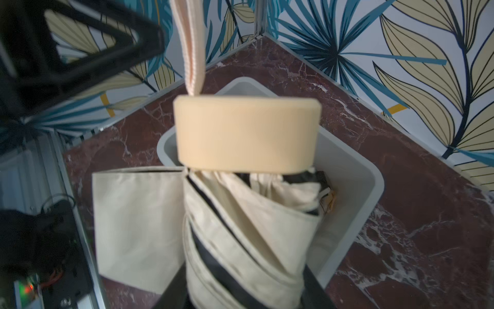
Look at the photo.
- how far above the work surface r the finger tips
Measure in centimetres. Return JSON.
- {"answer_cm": 27.5}
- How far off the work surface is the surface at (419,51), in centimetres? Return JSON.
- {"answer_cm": 13.9}
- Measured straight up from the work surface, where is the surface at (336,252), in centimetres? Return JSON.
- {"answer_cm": 14.7}
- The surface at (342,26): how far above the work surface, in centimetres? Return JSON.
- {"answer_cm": 11.3}
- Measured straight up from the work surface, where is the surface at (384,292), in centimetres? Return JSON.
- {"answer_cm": 0.0}
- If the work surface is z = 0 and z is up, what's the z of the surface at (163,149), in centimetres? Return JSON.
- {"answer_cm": 14.7}
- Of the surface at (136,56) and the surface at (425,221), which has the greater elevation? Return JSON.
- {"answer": "surface at (136,56)"}
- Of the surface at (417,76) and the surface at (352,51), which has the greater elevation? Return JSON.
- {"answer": "surface at (417,76)"}
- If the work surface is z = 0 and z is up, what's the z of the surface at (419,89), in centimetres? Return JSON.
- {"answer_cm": 7.9}
